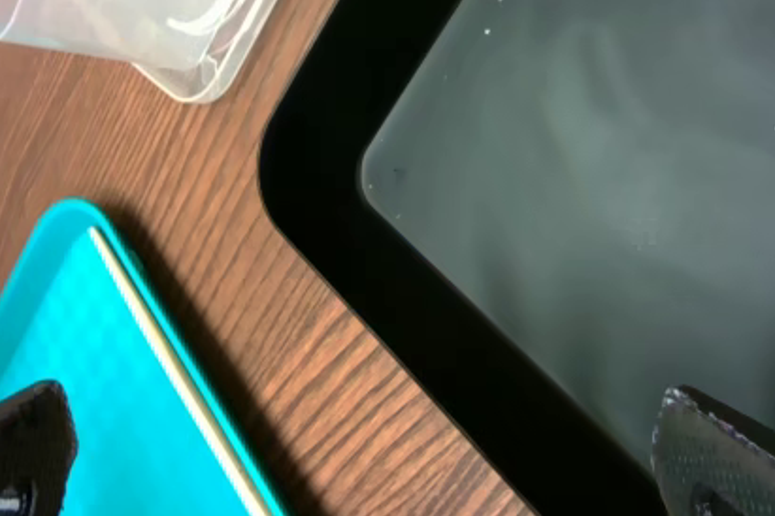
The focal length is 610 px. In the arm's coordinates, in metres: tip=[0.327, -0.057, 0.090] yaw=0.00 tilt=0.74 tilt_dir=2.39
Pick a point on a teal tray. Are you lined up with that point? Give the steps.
Teal tray: at (166, 477)
Going straight down, the gripper lands at: (552, 329)
Gap right in the picture ≈ -0.170 m
Gap up in the picture ≈ -0.082 m
Picture right, in the arm's axes = (cos(yaw), sin(yaw)) = (cos(0.00), sin(0.00)) = (1.000, 0.000)
Picture up, in the arm's axes = (-sin(yaw), cos(yaw)) = (0.000, 1.000)
Move = gap right × picture right + gap up × picture up = -0.170 × (1.000, 0.000) + (-0.082) × (0.000, 1.000) = (-0.170, -0.082) m
New position = tip + move = (0.327, -0.057) + (-0.170, -0.082) = (0.157, -0.139) m
Length of the move = √((-0.170)² + (-0.082)²) = 0.189 m
Lined up (within 0.02 m)? 0.189 ≥ 0.02, so no
